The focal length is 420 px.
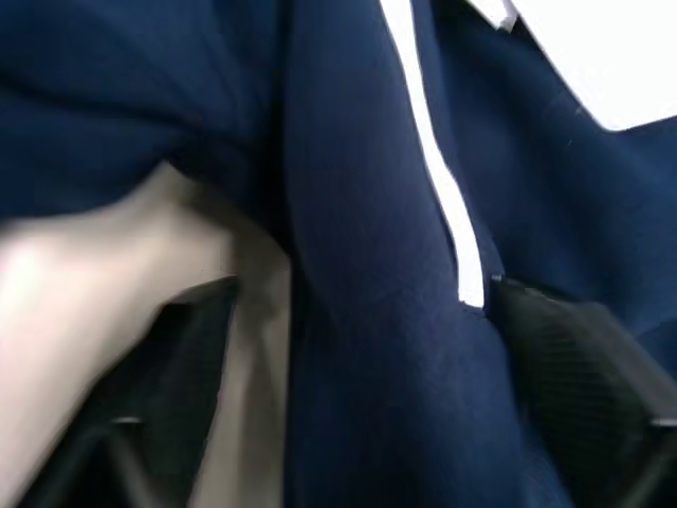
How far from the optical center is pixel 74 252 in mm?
104

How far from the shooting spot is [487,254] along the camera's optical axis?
9.8cm

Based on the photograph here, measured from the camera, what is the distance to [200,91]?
7.9 centimetres

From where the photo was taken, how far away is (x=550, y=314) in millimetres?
79

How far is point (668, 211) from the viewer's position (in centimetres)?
9.5

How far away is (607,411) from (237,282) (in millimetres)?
85

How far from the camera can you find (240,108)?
0.087 meters

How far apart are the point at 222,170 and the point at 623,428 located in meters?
0.093

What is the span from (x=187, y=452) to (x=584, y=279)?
0.095 metres

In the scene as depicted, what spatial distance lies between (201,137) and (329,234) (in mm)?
35

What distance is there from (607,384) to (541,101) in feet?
0.238

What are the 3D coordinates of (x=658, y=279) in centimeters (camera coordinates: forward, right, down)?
(9.5, 7.5, 0.6)

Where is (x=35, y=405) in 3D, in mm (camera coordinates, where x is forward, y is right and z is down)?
(97, -70, 36)

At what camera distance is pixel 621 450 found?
6.1cm

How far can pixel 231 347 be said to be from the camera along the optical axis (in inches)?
4.40

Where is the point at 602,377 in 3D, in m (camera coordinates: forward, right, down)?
(0.066, 0.043, 0.020)

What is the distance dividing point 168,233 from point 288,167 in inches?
1.81

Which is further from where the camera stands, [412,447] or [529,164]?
[529,164]

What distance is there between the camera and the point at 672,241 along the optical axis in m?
0.094

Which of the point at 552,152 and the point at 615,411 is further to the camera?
the point at 552,152

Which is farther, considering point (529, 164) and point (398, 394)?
point (529, 164)
